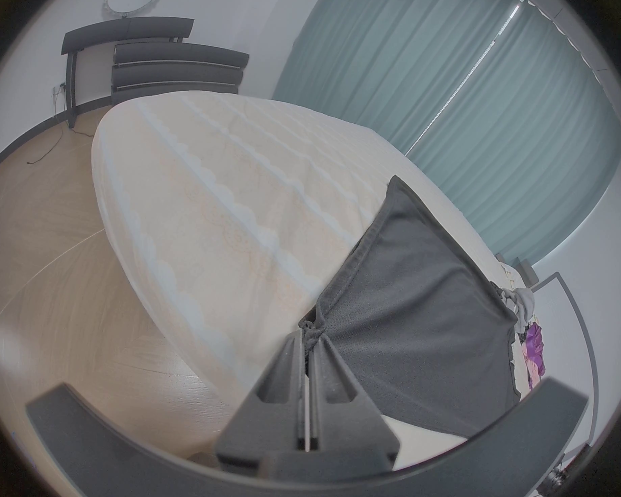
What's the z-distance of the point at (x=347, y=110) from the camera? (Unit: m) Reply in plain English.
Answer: The estimated depth of the point at (x=347, y=110) from the camera is 1.396 meters.
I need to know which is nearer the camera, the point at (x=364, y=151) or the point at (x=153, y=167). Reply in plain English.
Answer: The point at (x=364, y=151) and the point at (x=153, y=167) differ in depth, and the closer of them is the point at (x=153, y=167).
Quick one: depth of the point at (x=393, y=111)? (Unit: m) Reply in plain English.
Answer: Measured from the camera, the point at (x=393, y=111) is 1.181 meters away.
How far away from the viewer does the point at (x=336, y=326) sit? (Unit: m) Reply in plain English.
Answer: From where the picture was taken, the point at (x=336, y=326) is about 0.115 meters away.
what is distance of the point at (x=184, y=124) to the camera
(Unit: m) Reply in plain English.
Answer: The camera depth at the point at (x=184, y=124) is 0.170 meters.
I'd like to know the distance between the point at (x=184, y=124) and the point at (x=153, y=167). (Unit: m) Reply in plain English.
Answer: The distance from the point at (x=184, y=124) to the point at (x=153, y=167) is 0.104 meters.
